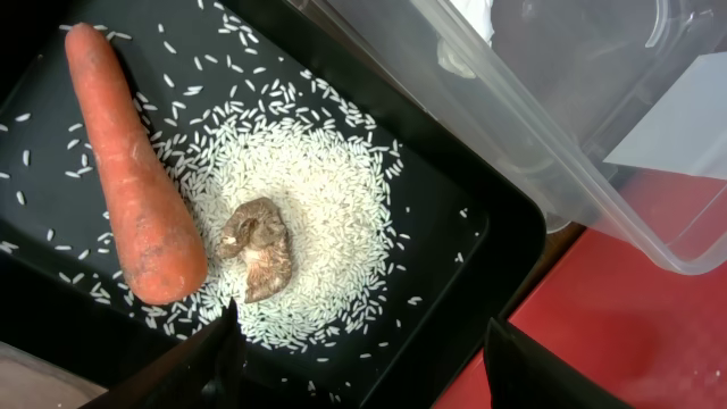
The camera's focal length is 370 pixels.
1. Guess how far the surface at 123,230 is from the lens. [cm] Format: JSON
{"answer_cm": 15.9}
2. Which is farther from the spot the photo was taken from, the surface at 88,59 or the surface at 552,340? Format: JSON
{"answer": "surface at 552,340"}
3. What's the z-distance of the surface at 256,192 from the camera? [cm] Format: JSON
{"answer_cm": 19.7}
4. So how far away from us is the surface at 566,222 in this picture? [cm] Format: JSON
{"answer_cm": 23.8}
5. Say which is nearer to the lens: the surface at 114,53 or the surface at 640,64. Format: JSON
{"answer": "surface at 114,53"}
